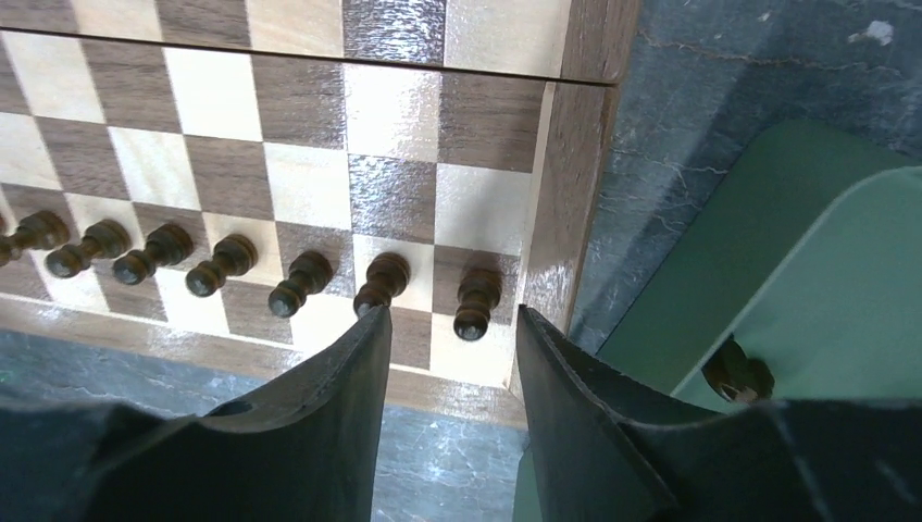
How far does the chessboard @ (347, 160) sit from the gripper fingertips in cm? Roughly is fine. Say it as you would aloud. six centimetres
